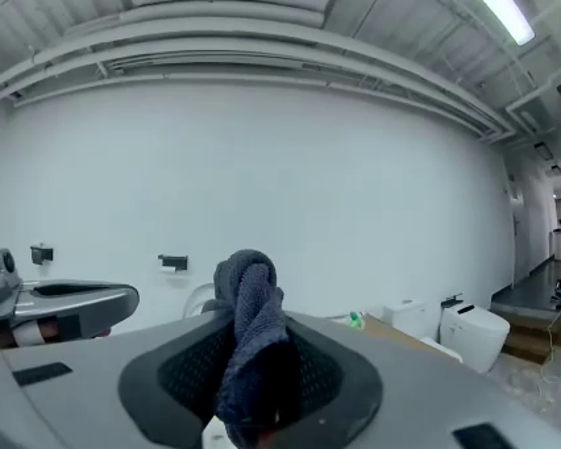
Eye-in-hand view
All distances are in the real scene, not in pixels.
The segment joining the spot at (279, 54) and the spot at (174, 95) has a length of 0.85 meters.
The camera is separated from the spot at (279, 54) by 1.14 meters.
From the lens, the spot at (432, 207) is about 1.70 meters away.
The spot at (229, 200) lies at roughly 1.27 meters from the camera.
